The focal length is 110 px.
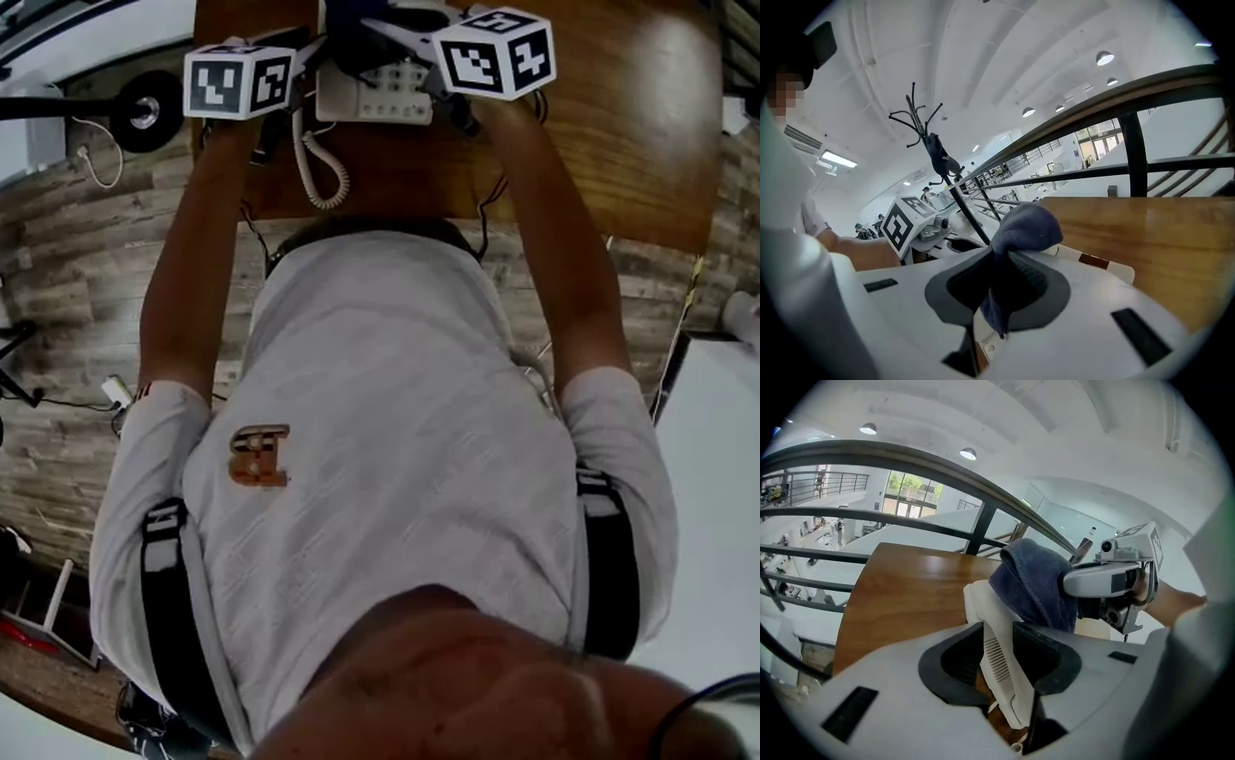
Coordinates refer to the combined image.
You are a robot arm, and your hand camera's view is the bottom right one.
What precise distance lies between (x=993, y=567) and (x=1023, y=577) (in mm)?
340

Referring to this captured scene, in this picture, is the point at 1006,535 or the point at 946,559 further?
the point at 1006,535

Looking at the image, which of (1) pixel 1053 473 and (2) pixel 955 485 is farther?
(1) pixel 1053 473

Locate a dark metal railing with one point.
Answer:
[908,458]

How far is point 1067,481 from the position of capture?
212.9cm

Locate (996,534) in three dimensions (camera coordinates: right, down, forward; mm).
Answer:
(-72, -904, 2667)

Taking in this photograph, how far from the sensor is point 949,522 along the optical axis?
1.743m

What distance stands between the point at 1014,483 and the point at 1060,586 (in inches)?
191.36

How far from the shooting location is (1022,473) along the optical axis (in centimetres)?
307.8

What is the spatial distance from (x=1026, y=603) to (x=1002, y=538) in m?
2.854

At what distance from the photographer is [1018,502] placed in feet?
1.505

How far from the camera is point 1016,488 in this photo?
3599mm

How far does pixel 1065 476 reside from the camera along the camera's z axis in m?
2.077

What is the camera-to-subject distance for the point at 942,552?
1.180 feet

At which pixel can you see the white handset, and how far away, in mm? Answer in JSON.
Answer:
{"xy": [996, 659], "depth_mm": 111}

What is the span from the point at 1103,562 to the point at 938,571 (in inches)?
13.62

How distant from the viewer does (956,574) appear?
0.997 ft

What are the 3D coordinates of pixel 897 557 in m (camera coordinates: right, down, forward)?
(-0.270, -0.037, 0.235)

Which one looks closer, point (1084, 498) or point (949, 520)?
point (949, 520)

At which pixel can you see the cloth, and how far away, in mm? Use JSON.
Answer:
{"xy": [1038, 584], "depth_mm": 102}
